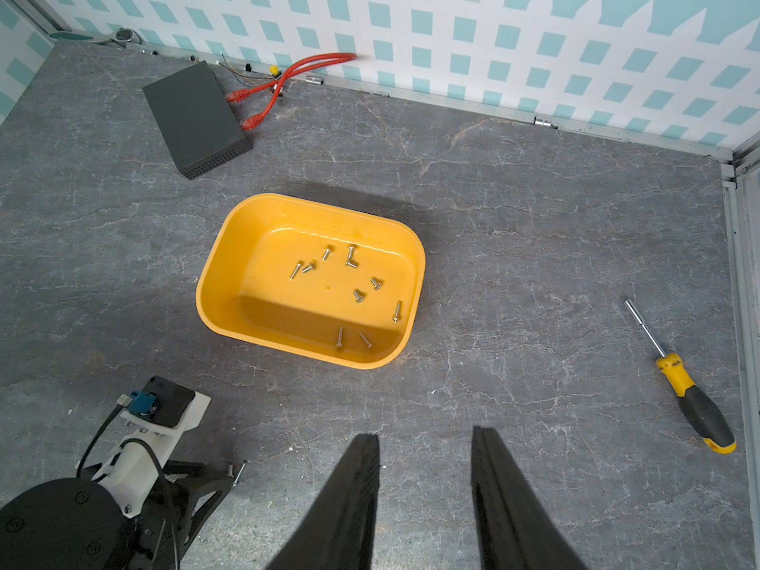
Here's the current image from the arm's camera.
Query: Align with the yellow-handled screwdriver: left or right?
Result: right
Query: How far past the fingertips, in the pointing direction, is the yellow-handled screwdriver? In cm, please. Number only.
Result: 21.6
